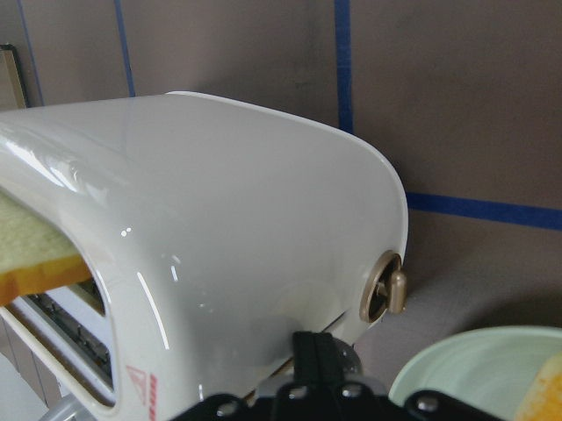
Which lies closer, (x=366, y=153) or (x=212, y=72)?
(x=366, y=153)

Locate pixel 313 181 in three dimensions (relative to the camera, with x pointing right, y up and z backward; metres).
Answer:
(0.013, 0.013, -0.179)

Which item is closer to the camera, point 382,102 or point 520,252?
point 520,252

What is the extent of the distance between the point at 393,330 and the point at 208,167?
175 millimetres

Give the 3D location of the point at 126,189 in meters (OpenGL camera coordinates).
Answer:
(-0.054, 0.007, -0.141)

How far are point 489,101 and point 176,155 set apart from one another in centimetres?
14.7

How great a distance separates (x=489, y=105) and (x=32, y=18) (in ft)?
1.80

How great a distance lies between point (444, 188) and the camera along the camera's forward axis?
0.22 m

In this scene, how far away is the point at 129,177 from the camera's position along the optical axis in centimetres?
14.6

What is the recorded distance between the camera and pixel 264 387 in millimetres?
128

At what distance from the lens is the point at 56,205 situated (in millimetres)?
143

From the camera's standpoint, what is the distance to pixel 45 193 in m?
0.15

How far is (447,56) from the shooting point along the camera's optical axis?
0.661ft

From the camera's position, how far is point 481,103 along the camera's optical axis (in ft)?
0.65

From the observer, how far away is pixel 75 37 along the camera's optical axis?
17.47 inches

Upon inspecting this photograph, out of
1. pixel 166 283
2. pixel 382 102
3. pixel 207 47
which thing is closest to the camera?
pixel 166 283

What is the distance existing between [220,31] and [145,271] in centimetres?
22.9

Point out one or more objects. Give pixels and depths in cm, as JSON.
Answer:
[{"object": "small knob", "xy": [391, 294], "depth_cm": 20.4}, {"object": "toaster", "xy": [219, 219], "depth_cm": 14.3}]
